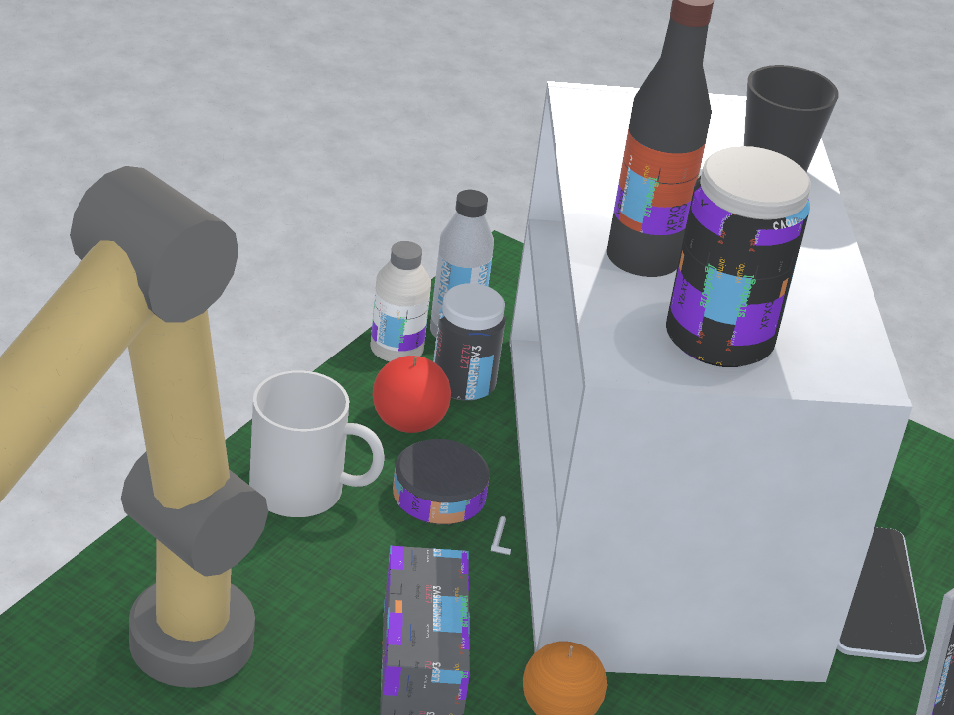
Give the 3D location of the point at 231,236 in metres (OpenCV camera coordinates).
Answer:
(-0.163, -0.080, 1.268)

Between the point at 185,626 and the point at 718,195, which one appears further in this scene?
the point at 185,626

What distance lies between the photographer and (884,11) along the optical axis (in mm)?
4708

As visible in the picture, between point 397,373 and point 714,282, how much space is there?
456 mm

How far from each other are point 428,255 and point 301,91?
641 mm

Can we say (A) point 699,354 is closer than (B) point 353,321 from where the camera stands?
Yes

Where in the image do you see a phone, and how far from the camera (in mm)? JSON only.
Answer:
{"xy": [884, 605], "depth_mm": 1666}

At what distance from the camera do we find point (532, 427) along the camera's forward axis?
180.6 centimetres

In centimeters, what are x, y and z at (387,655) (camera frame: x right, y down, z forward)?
(-6.9, 23.0, 147.1)

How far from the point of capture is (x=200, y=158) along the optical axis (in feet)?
12.646

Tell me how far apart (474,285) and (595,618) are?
40.5 cm

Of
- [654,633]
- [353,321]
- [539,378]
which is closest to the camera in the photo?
[654,633]

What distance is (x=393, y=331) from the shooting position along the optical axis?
1.854 meters

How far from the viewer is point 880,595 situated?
5.497 ft

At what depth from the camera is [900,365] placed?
354.8cm

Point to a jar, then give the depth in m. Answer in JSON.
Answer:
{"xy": [738, 256], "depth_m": 1.362}

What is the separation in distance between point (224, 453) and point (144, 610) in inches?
7.60

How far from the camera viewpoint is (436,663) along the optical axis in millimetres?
1469

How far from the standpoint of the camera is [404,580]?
153.7cm
